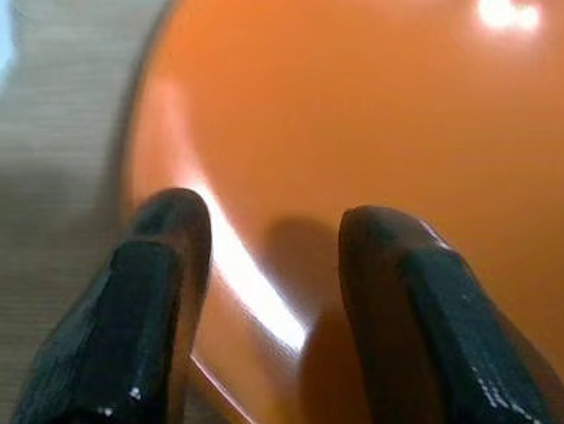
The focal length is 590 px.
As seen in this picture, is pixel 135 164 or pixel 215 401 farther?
pixel 135 164

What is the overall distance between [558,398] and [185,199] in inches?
2.17

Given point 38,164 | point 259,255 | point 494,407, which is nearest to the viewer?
point 494,407

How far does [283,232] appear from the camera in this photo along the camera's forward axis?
0.12 metres

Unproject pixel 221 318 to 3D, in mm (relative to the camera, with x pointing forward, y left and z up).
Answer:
(100, 10, -18)

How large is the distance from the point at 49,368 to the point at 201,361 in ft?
0.11

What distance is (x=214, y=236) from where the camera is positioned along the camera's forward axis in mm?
112

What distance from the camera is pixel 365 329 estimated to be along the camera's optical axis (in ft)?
0.28

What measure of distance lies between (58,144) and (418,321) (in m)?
0.13

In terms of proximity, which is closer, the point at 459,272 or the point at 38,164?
the point at 459,272

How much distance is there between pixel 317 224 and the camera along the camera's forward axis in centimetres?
11.5

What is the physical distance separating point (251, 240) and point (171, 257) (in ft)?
0.14

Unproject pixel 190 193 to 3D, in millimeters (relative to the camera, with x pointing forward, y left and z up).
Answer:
(93, 15, 3)

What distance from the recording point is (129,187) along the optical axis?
114 millimetres

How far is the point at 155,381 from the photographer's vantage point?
0.06 meters

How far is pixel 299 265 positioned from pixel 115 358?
0.06 metres

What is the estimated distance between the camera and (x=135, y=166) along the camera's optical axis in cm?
11.4

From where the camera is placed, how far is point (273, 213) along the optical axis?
11.6 centimetres

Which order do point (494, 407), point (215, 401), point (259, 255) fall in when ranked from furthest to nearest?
point (259, 255) → point (215, 401) → point (494, 407)

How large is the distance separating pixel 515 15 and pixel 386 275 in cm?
9.5

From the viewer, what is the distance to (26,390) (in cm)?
6.2

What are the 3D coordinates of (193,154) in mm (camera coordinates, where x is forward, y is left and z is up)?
(118, 18, 12)

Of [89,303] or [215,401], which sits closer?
[89,303]
